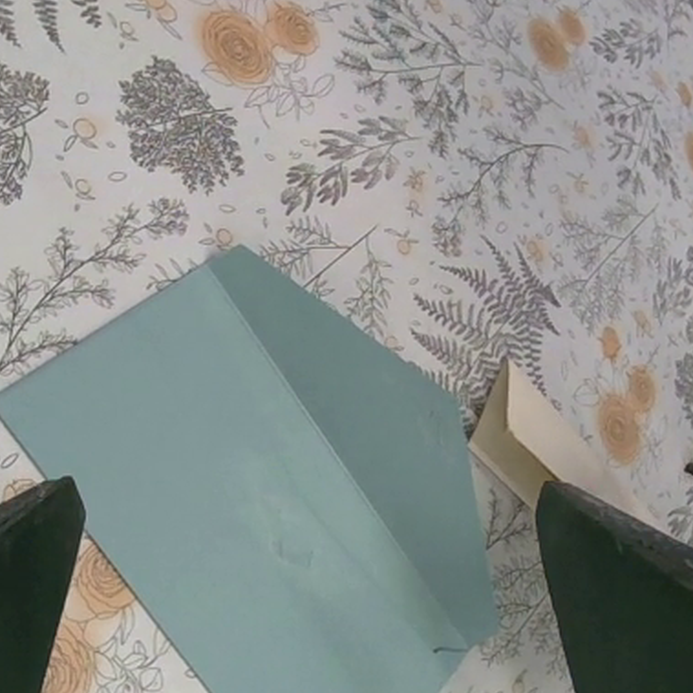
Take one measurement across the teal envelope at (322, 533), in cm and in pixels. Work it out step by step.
Actual size ≈ 22.0 cm
Endpoints: (145, 302), (441, 688)
Apparent size = √((441 − 145)² + (688 − 302)²) = 486 px
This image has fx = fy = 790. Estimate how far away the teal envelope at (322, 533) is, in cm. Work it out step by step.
Depth = focal length × actual size ÷ apparent size = 790 × 22.0 ÷ 486 = 35.8 cm
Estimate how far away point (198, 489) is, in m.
0.32
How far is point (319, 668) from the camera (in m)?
0.33
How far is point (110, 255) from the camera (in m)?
0.32
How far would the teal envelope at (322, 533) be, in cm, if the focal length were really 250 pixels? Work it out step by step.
Depth = focal length × actual size ÷ apparent size = 250 × 22.0 ÷ 486 = 11.3 cm
